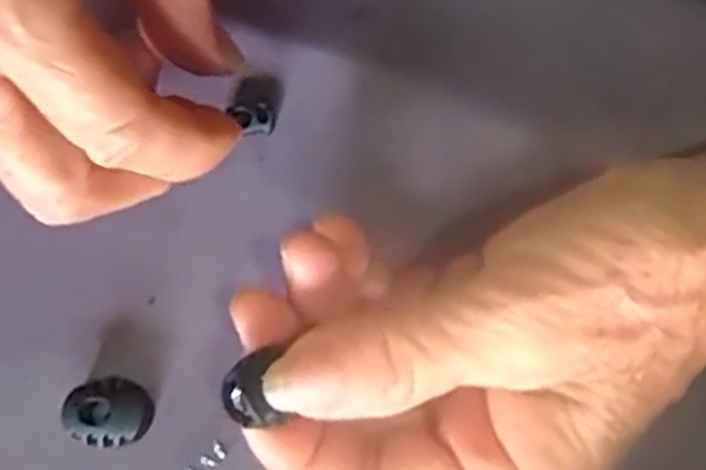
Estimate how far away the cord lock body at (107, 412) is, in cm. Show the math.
Edges: (60, 412), (155, 412)
Real span ≈ 2.5 cm
Span in the image = 155 - 60 = 95 px
Focal length ≈ 840 px
Depth = focal length * real span / span in the image = 840 * 2.5 / 95 = 22.1 cm
